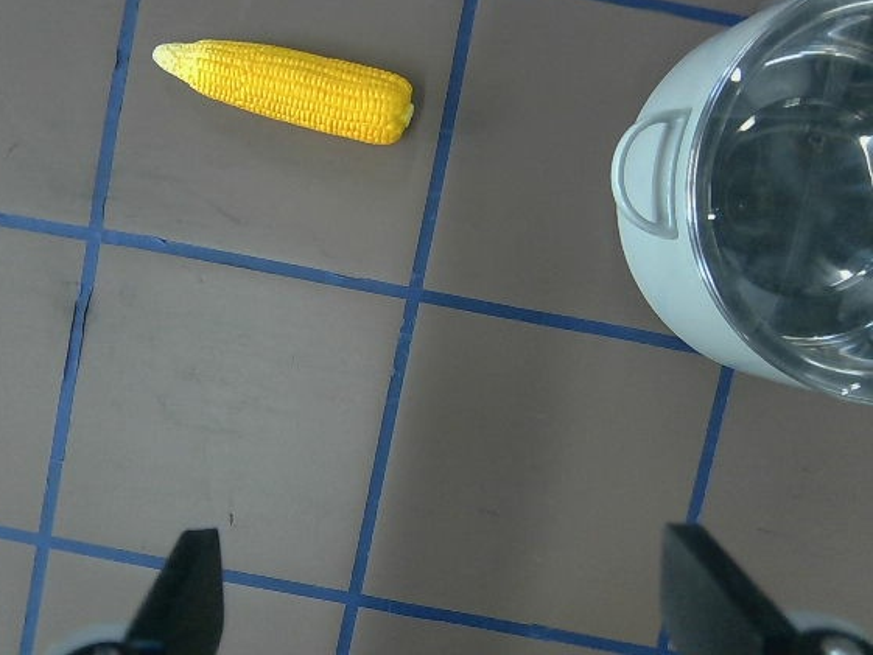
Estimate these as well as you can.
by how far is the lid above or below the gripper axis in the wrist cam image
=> 10 centimeters up
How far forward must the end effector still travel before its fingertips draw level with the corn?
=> Approx. 34 centimeters
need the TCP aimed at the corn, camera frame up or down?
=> Up
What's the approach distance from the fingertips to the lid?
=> Approx. 34 centimeters
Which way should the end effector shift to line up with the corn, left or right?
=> Left
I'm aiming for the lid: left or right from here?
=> Right
